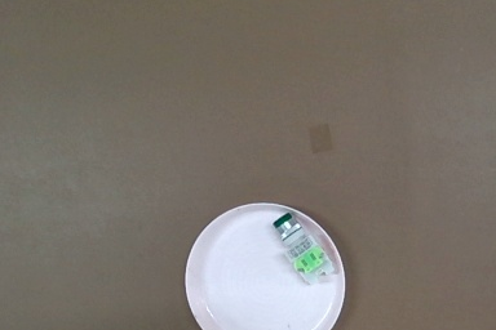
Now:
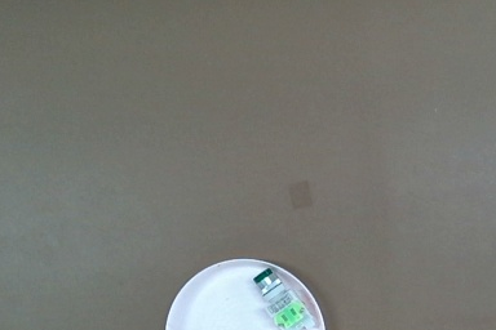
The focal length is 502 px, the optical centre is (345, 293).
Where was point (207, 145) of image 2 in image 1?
[225, 85]
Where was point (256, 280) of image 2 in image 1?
[275, 224]
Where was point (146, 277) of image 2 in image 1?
[165, 221]
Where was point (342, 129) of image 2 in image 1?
[365, 69]
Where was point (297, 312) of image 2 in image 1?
[317, 257]
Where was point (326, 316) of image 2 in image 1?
[345, 262]
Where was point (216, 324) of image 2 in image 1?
[235, 269]
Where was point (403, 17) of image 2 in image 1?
out of view
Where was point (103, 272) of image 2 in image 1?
[123, 216]
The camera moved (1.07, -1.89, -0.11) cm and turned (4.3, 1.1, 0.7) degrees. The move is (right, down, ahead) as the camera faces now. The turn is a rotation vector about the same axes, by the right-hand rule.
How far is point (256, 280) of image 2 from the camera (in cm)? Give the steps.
Match in image 1: (275, 224)
Lens distortion: small
Without the rotation = (275, 224) rotated by (-4.3, -1.1, -0.7) degrees = (265, 263)
Disparity in y = 263 - 280 = -17 px
Pixels from centre = 263 - 293 = -30 px
Depth = (focal length * move down - pixels from centre * move ahead) / disparity = (502 * (-1.89) - (-30) * (-0.11)) / (-17) = (-948.78 - 3.3) / (-17) = -952.08 / (-17) = 56.0 cm
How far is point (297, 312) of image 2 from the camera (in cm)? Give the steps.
Match in image 1: (317, 257)
Lens distortion: small
Without the rotation = (317, 257) rotated by (-4.3, -1.1, -0.7) degrees = (307, 295)
Disparity in y = 295 - 312 = -17 px
Pixels from centre = 295 - 293 = 2 px
Depth = (focal length * move down - pixels from centre * move ahead) / disparity = (502 * (-1.89) - 2 * (-0.11)) / (-17) = (-948.78 - (-0.22)) / (-17) = -948.56 / (-17) = 55.8 cm
